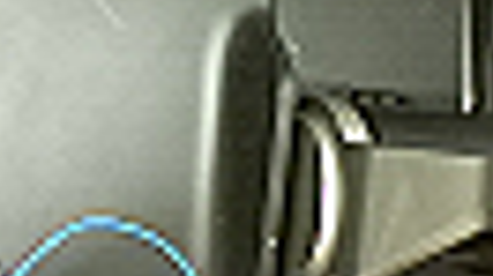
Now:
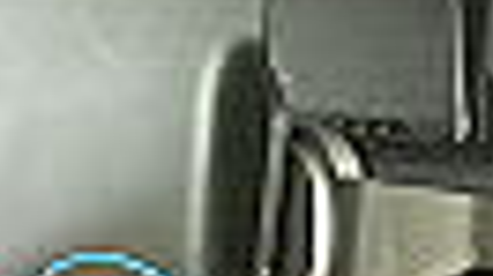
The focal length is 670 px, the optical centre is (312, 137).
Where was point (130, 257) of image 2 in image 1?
[138, 226]
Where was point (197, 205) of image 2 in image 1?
[205, 173]
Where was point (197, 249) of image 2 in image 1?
[205, 220]
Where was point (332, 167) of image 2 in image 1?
[339, 133]
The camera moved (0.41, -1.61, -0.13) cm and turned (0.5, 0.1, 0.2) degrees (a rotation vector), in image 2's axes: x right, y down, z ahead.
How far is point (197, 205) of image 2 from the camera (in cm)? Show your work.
In image 1: (205, 173)
Lens distortion: small
Corrected for the turn = (205, 173) rotated by (-0.5, -0.1, -0.2) degrees = (204, 179)
Shift in y = 179 − 205 = -26 px
Pixels from centre = 179 − 137 = 42 px
Depth = (focal length × move down − pixels from centre × move ahead) ÷ shift = (670 × (-1.61) − 42 × (-0.13)) ÷ (-26) = (-1078.7 − (-5.46)) ÷ (-26) = -1073.24 ÷ (-26) = 41.3 cm
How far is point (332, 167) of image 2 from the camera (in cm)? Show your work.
In image 1: (339, 133)
Lens distortion: small
Corrected for the turn = (339, 133) rotated by (-0.5, -0.1, -0.2) degrees = (338, 139)
Shift in y = 139 − 167 = -28 px
Pixels from centre = 139 − 137 = 2 px
Depth = (focal length × move down − pixels from centre × move ahead) ÷ shift = (670 × (-1.61) − 2 × (-0.13)) ÷ (-28) = (-1078.7 − (-0.26)) ÷ (-28) = -1078.44 ÷ (-28) = 38.5 cm
